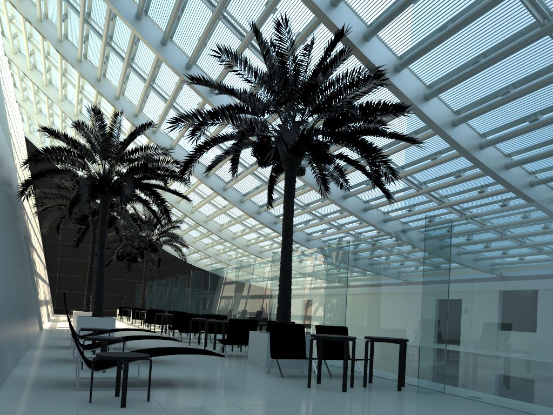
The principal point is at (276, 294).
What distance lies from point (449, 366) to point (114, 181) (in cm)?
1046

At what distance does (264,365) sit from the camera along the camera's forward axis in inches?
356

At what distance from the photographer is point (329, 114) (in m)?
9.12

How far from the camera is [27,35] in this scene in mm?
20665

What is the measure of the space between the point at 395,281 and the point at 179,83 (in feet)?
37.0

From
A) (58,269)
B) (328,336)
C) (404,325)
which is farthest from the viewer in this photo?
(58,269)

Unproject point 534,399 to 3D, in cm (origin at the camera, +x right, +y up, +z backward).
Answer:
(316, -128, -576)

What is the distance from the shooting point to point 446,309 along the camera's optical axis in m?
7.15

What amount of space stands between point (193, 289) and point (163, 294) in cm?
839

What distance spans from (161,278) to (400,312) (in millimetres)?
32800

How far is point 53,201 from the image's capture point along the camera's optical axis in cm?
1755

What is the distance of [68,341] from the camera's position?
1245 cm

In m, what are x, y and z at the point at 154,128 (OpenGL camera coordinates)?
(-5.15, 6.99, -19.81)

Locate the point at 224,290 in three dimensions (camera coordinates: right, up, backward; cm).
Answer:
(-191, 17, -1728)

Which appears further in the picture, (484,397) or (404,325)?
(404,325)

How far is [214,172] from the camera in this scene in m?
20.4

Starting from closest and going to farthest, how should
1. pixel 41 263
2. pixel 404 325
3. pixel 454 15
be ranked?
pixel 404 325, pixel 454 15, pixel 41 263

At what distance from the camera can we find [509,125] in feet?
35.5

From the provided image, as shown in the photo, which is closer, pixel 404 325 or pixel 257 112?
pixel 404 325

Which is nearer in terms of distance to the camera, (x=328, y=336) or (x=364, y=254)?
(x=328, y=336)

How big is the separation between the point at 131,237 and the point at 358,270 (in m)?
18.8

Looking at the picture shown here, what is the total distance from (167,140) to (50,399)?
17434mm

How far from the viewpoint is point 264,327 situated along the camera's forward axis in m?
13.6
